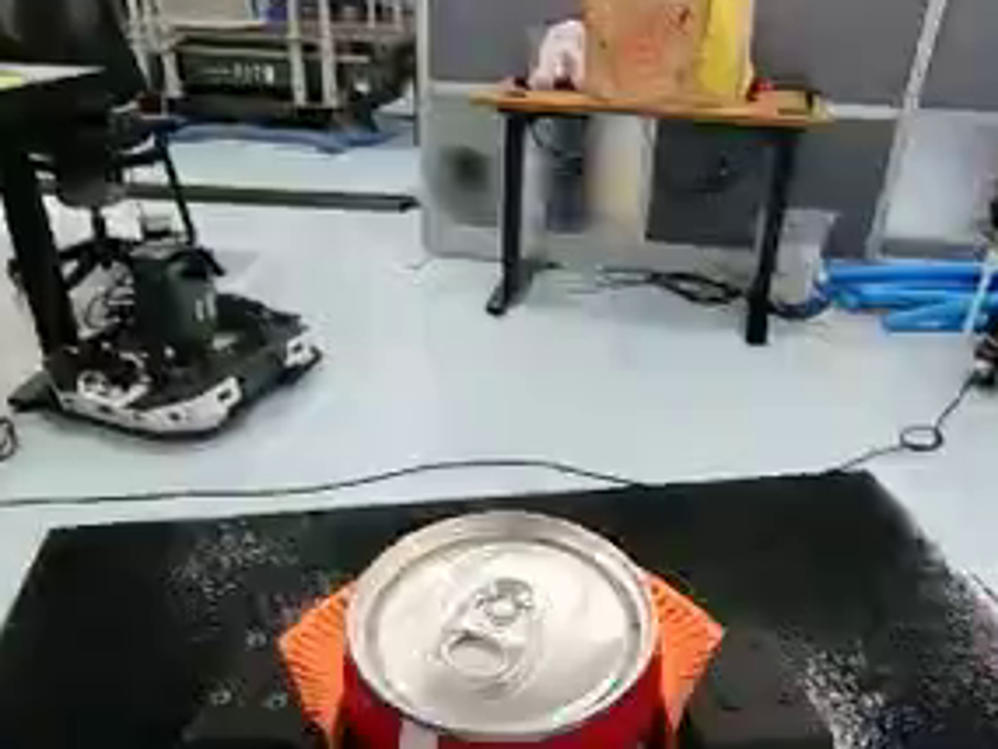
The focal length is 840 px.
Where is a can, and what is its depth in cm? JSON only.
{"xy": [506, 687], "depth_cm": 12.7}
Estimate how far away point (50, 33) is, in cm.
219.9
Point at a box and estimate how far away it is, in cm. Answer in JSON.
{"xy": [667, 43], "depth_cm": 209.9}
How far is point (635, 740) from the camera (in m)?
0.135
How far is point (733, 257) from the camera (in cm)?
313.3
